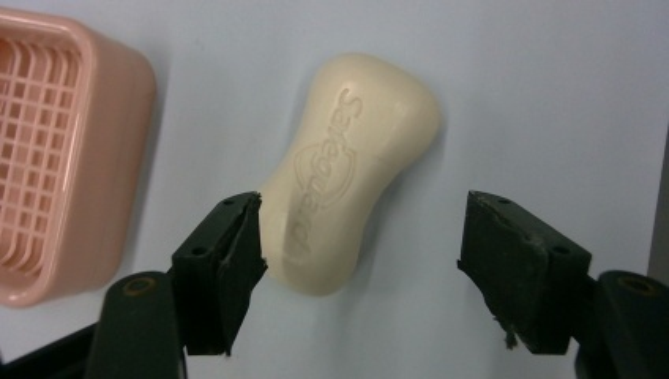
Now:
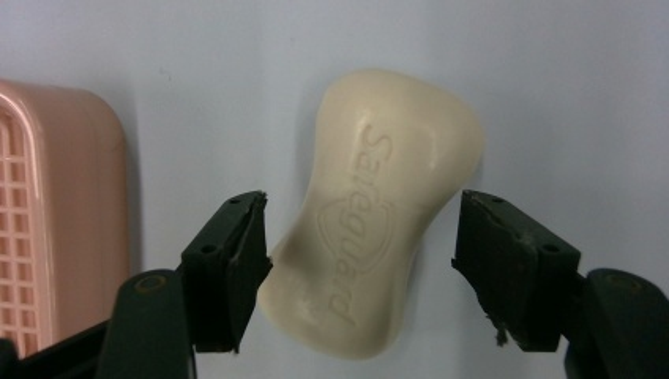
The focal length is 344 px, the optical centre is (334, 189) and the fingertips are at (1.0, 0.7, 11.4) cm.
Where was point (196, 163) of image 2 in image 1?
[209, 117]
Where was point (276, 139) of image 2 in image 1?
[277, 104]
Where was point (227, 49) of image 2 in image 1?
[252, 31]
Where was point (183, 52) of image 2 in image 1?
[217, 29]
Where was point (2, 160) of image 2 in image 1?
[57, 88]
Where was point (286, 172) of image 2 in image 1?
[280, 131]
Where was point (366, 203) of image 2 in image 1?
[334, 149]
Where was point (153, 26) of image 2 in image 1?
[198, 6]
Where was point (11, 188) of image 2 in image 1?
[57, 112]
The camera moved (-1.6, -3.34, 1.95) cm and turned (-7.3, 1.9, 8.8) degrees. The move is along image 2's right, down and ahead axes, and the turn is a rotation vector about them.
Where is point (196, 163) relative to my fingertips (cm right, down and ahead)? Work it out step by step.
Same point in image 1: (209, 117)
Lens distortion: small
Without the rotation = (209, 117) rotated by (7.3, -1.9, -8.8) degrees = (178, 91)
Parallax in y = 91 − 163 = -72 px
Pixels from centre = 91 − 189 = -98 px
Depth = (focal length × move down − pixels from centre × move ahead) ÷ parallax = (344 × (-3.34) − (-98) × 1.95) ÷ (-72) = (-1148.96 − (-191.1)) ÷ (-72) = -957.86 ÷ (-72) = 13.3 cm
Right of the camera = (x − centre x) × depth ÷ focal length = (196 − 334) × 13.3 ÷ 344 = -5.3 cm
Down from the camera = (y − centre y) × depth ÷ focal length = (163 − 189) × 13.3 ÷ 344 = -1.0 cm
Offset = (right, down, depth) − fingertips = (-5.3, -1.0, 13.3) − (1.0, 0.7, 11.4) = (-6.3, -1.7, 1.9) cm
Is that point where the fingertips would close? no
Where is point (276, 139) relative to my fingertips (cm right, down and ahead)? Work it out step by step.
Same point in image 1: (277, 104)
Lens distortion: small
Without the rotation = (277, 104) rotated by (7.3, -1.9, -8.8) degrees = (246, 66)
Parallax in y = 66 − 139 = -73 px
Pixels from centre = 66 − 189 = -123 px
Depth = (focal length × move down − pixels from centre × move ahead) ÷ parallax = (344 × (-3.34) − (-123) × 1.95) ÷ (-73) = (-1148.96 − (-239.85)) ÷ (-73) = -909.11 ÷ (-73) = 12.5 cm
Right of the camera = (x − centre x) × depth ÷ focal length = (276 − 334) × 12.5 ÷ 344 = -2.1 cm
Down from the camera = (y − centre y) × depth ÷ focal length = (139 − 189) × 12.5 ÷ 344 = -1.8 cm
Offset = (right, down, depth) − fingertips = (-2.1, -1.8, 12.5) − (1.0, 0.7, 11.4) = (-3.1, -2.5, 1.1) cm
Is that point where the fingertips would close? no
